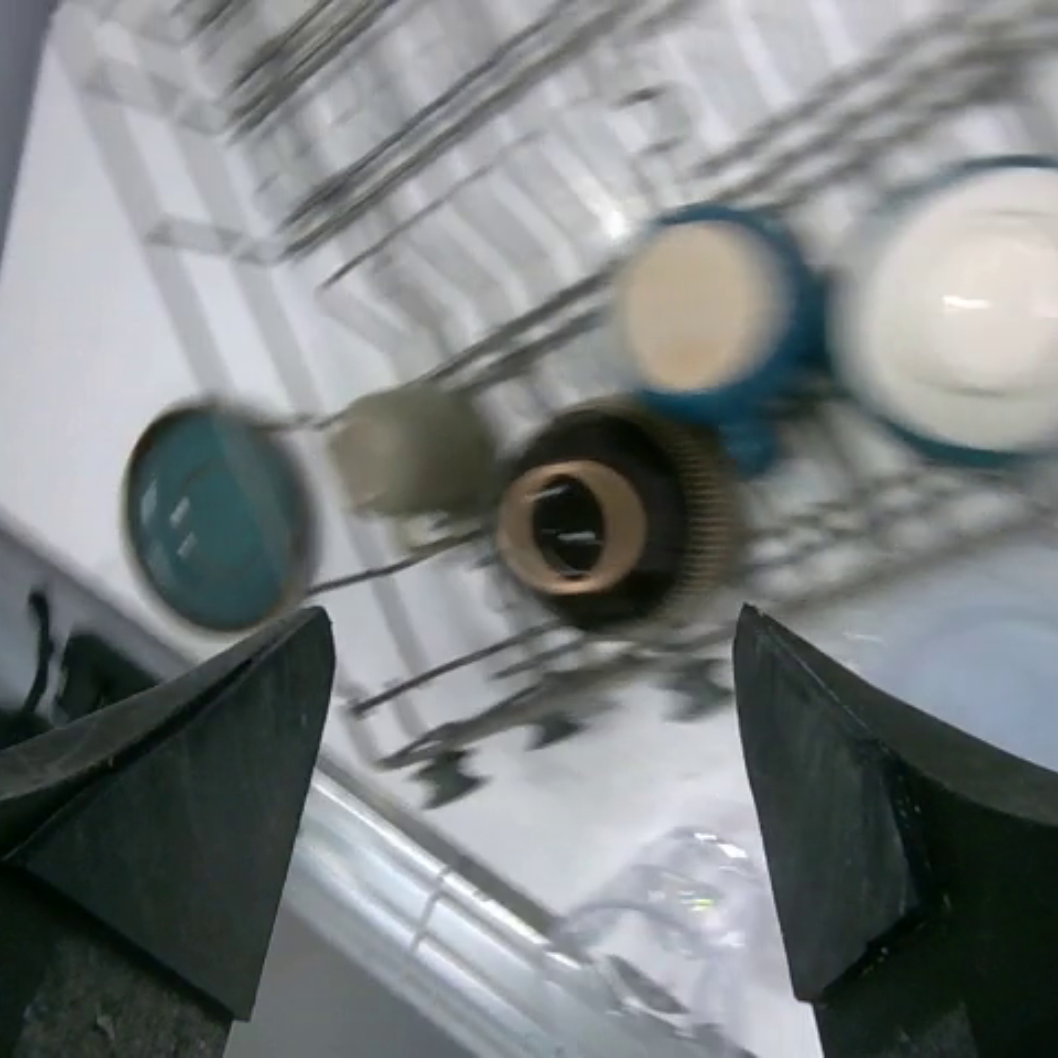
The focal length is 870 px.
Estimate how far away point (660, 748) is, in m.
0.420
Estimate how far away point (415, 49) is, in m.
0.434
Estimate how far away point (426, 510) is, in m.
0.411
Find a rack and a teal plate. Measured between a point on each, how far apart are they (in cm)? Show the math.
Rack: at (441, 166), depth: about 43.6 cm
Teal plate: at (217, 494), depth: about 51.5 cm
Difference across the image: about 21.8 cm
Depth difference = 51.5 - 43.6 = 7.9 cm
Straight-line distance = sqrt(difference across the image^2 + depth difference^2) = sqrt(21.8^2 + 7.9^2) = 23.2 cm
